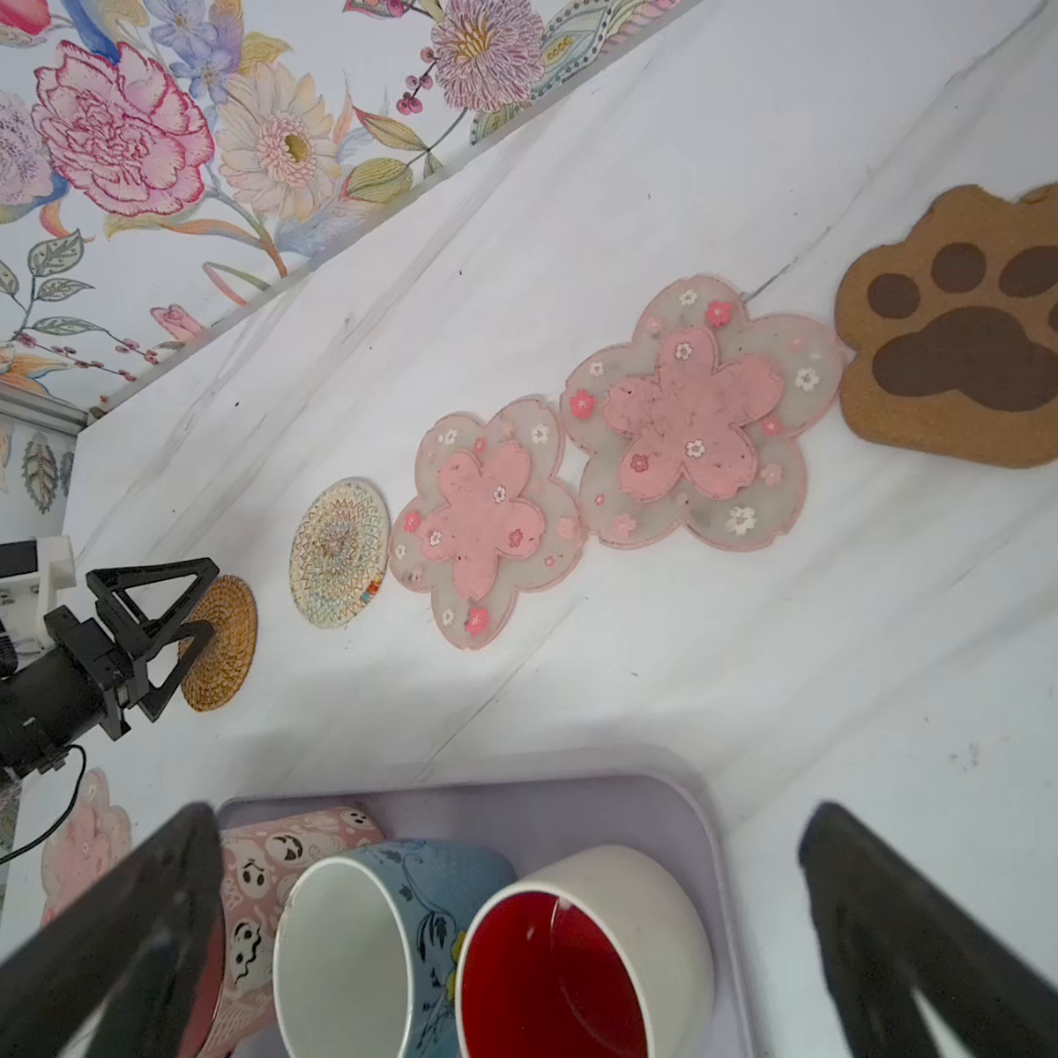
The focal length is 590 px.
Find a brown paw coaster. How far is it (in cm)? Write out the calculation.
Location: (988, 314)
Edges: (1003, 199), (1013, 467)
Apparent span = sqrt((1013 - 1003)^2 + (467 - 199)^2) = 268 px
True span: about 11.7 cm
Depth = focal length * true span / apparent span = 590 * 11.7 / 268 = 25.8 cm
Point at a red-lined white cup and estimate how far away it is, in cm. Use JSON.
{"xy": [583, 967], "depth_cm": 28.0}
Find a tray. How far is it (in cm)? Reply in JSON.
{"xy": [536, 821], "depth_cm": 31.6}
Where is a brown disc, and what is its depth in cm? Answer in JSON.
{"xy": [212, 681], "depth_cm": 50.4}
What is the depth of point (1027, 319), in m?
0.25
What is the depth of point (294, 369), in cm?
55.2
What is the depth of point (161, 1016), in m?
0.08
